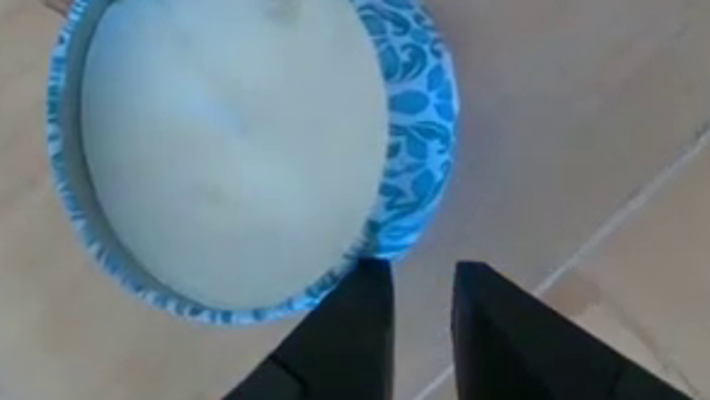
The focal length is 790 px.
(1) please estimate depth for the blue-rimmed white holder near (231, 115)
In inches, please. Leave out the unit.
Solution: 4.6
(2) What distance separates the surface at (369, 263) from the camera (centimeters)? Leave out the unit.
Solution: 10.6
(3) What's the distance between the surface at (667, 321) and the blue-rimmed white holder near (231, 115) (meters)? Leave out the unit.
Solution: 0.200
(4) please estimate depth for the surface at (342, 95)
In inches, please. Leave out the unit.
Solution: 4.3
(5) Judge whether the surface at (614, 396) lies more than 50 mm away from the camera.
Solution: yes
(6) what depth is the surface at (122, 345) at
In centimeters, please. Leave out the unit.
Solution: 16.5
